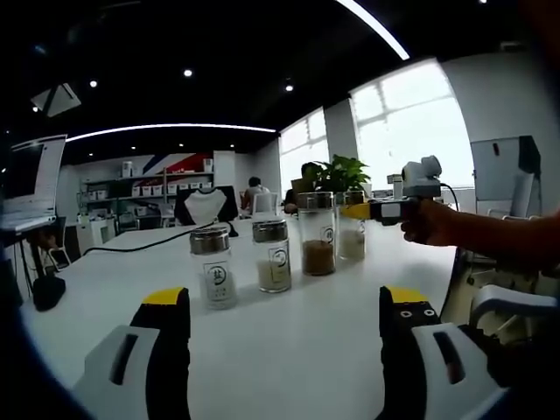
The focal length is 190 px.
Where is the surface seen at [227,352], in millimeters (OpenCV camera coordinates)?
(-46, 113, 107)

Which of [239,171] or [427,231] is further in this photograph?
[239,171]

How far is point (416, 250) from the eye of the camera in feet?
0.980

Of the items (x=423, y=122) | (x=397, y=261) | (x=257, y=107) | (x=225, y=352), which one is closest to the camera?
(x=225, y=352)

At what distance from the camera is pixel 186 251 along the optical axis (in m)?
0.425

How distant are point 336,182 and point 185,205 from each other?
101.2 centimetres

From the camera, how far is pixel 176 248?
0.448m

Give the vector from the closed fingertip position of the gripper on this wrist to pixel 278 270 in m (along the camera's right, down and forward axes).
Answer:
(-0.006, 0.024, 0.089)

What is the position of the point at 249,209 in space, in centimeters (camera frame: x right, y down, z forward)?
(-56.8, 0.8, 284.7)

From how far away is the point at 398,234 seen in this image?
460 mm

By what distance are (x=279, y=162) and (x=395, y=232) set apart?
4.253 metres

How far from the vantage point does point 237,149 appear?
537.5 centimetres

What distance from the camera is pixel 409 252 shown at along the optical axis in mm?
295

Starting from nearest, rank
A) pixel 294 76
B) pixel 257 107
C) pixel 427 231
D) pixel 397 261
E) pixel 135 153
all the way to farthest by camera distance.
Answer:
pixel 427 231 < pixel 397 261 < pixel 294 76 < pixel 257 107 < pixel 135 153

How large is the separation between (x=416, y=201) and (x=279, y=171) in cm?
442.1

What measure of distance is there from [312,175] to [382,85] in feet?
7.537

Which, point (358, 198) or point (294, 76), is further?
point (294, 76)

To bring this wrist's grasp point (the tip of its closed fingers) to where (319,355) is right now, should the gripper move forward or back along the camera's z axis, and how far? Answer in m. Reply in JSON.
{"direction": "back", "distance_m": 0.022}

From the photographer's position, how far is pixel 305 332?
0.133 meters

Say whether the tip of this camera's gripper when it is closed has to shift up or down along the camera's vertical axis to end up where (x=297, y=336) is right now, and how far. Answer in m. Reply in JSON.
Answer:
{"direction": "down", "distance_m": 0.057}

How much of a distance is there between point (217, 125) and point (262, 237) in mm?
3901

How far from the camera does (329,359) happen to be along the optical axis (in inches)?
3.81

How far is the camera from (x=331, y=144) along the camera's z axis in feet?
9.948

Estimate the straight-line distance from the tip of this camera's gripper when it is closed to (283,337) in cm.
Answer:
5.9

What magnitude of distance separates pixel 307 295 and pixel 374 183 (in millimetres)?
2622

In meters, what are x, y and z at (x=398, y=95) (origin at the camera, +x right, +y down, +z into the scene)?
(1.584, -1.593, 1.862)

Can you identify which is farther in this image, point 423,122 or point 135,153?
point 135,153
